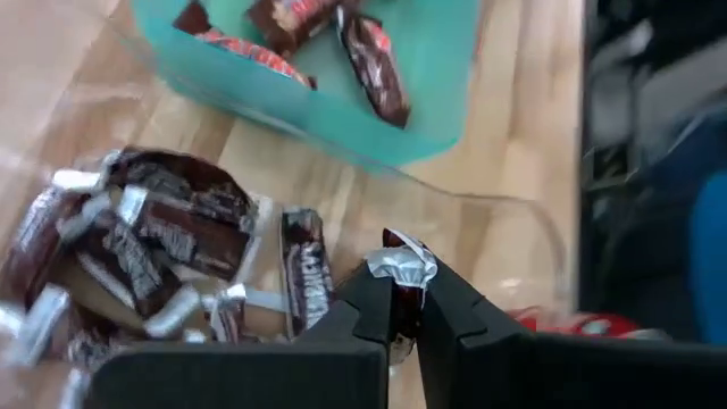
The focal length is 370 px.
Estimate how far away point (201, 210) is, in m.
0.202
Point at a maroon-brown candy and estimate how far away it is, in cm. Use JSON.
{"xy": [309, 282], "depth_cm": 22.3}
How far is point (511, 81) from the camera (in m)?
0.367
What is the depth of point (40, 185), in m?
0.189
